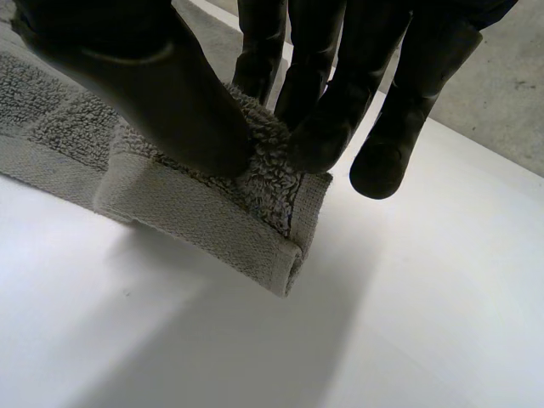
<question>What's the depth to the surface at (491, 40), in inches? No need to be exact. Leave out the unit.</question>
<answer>21</answer>
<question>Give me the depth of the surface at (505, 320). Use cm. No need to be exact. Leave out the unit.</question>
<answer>21</answer>
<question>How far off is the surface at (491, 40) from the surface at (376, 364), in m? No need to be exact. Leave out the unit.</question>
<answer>0.57</answer>
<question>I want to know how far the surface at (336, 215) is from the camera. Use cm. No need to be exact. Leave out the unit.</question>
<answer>23</answer>
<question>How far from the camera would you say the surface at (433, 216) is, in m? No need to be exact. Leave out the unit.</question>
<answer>0.28</answer>
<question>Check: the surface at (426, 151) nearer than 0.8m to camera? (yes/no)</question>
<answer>yes</answer>
